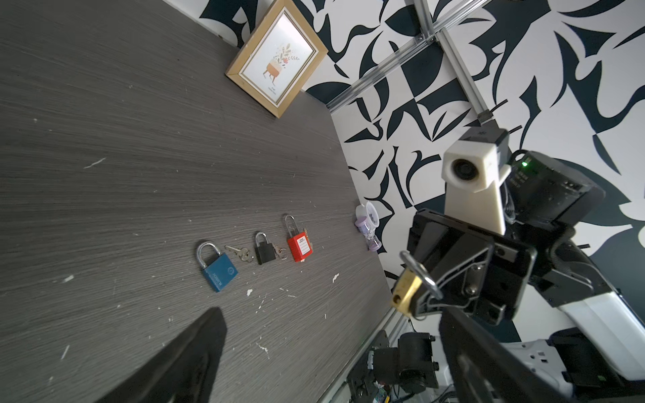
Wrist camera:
Q1. If a hand at the photo's centre reaches for the blue padlock at pixel (220, 272), does it go right or left?
A1. Left.

Q2. On which side should I place a label so it stays clear of the blue padlock at pixel (220, 272), left or right?
A2. Right.

